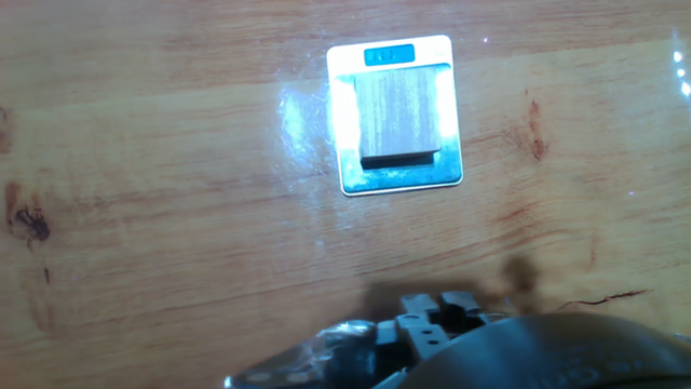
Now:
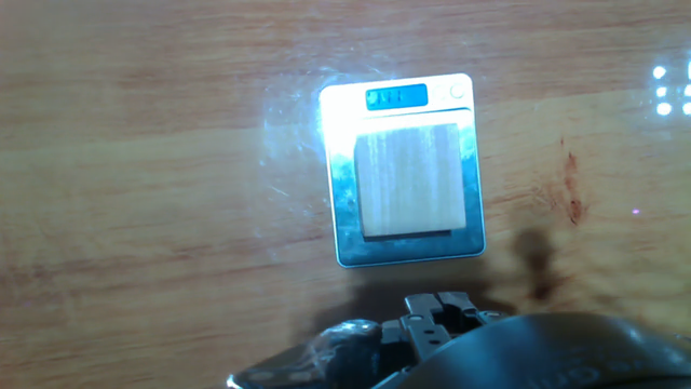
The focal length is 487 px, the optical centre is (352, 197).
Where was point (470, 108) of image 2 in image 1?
[449, 64]
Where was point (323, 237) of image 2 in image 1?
[330, 172]
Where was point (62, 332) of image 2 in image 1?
[116, 251]
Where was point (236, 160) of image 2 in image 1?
[259, 109]
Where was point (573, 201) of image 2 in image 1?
[536, 140]
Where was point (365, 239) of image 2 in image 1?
[364, 168]
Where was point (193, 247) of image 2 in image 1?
[224, 181]
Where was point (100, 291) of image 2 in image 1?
[148, 217]
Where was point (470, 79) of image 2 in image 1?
[449, 40]
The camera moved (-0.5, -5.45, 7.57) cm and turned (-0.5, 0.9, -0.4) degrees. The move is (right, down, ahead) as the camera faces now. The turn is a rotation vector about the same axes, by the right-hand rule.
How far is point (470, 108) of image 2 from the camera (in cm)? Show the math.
Match in image 1: (449, 64)
Lens distortion: small
With the camera's turn undone = (449, 64) rotated by (0.5, -0.9, 0.4) degrees = (442, 60)
Disparity in y = 60 - 108 = -48 px
Pixels from centre = 60 - 197 = -137 px
Depth = (focal length × move down - pixels from centre × move ahead) / disparity = (487 × (-5.45) - (-137) × 7.57) / (-48) = (-2654.15 - (-1037.09)) / (-48) = -1617.06 / (-48) = 33.7 cm
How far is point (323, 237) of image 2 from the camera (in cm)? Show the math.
Match in image 1: (330, 172)
Lens distortion: small
With the camera's turn undone = (330, 172) rotated by (0.5, -0.9, 0.4) degrees = (323, 168)
Disparity in y = 168 - 237 = -69 px
Pixels from centre = 168 - 197 = -29 px
Depth = (focal length × move down - pixels from centre × move ahead) / disparity = (487 × (-5.45) - (-29) × 7.57) / (-69) = (-2654.15 - (-219.53)) / (-69) = -2434.62 / (-69) = 35.3 cm
